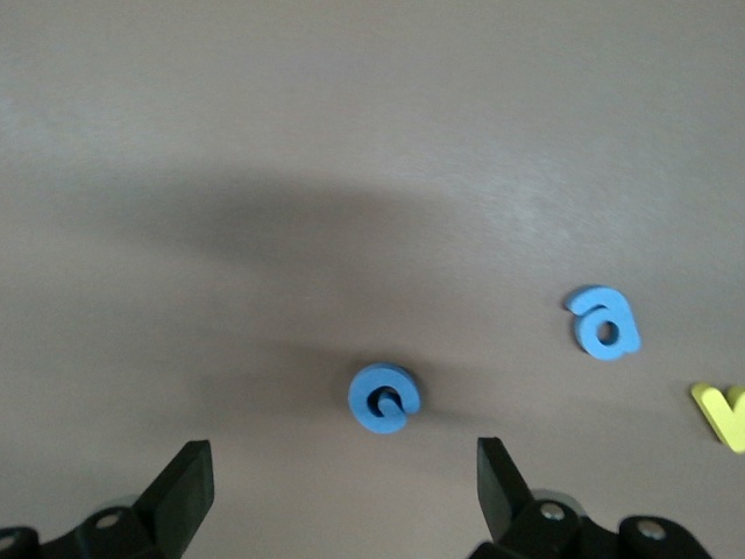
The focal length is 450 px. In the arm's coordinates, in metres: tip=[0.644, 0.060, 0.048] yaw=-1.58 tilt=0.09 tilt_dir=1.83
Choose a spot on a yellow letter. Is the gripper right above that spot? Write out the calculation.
Yellow letter: pixel (728, 417)
Spot straight below the gripper: (358, 398)
Error right in the picture ≈ 0.163 m
Error up in the picture ≈ -0.005 m
Picture right, in the arm's axes = (cos(yaw), sin(yaw)) = (cos(-1.58), sin(-1.58)) = (-0.009, -1.000)
Picture up, in the arm's axes = (-sin(yaw), cos(yaw)) = (1.000, -0.009)
Move = error right · picture right + error up · picture up = 0.163 · (-0.009, -1.000) + (-0.005) · (1.000, -0.009) = (-0.006, -0.163) m
Goal = tip + move = (0.644, 0.060) + (-0.006, -0.163) = (0.638, -0.103) m
Length of the move = √((-0.006)² + (-0.163)²) = 0.163 m
Lined up (within 0.02 m)? 0.163 ≥ 0.02, so no
